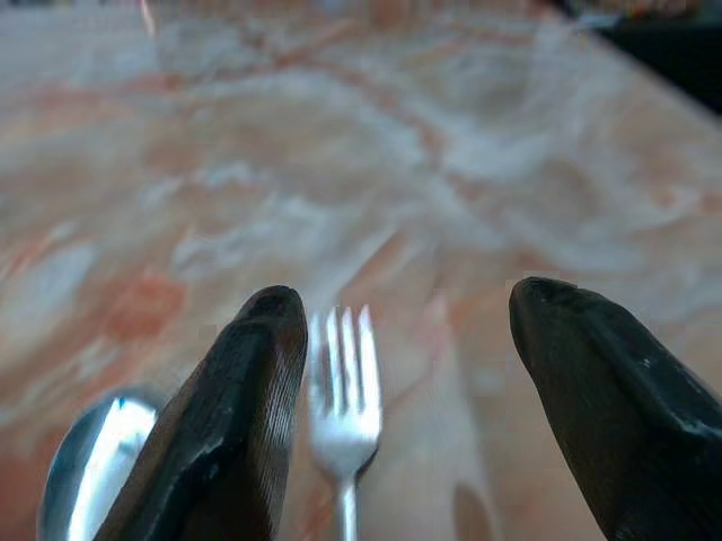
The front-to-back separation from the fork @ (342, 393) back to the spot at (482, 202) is eight centimetres.
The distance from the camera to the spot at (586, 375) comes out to seven centimetres.
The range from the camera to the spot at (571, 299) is eight centimetres.
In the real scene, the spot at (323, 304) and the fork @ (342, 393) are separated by four centimetres, point to point.
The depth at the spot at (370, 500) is thirteen centimetres.
